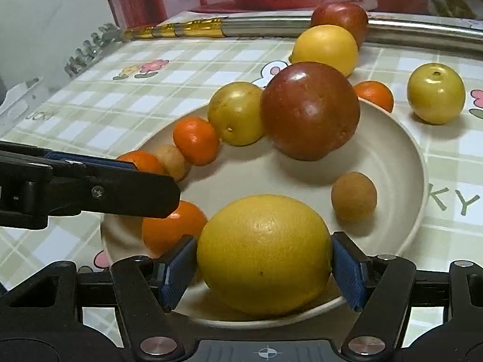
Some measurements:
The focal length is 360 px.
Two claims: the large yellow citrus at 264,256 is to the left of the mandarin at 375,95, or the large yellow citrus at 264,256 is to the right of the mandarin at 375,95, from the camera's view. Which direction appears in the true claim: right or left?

Left

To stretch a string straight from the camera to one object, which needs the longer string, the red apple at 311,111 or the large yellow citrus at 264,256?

The red apple

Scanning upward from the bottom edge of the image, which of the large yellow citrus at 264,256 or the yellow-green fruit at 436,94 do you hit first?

The large yellow citrus

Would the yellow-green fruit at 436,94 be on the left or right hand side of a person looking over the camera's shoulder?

Right

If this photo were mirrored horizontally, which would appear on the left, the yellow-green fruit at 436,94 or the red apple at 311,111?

The yellow-green fruit

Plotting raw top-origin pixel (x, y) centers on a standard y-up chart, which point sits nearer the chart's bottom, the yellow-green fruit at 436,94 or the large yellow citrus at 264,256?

The yellow-green fruit

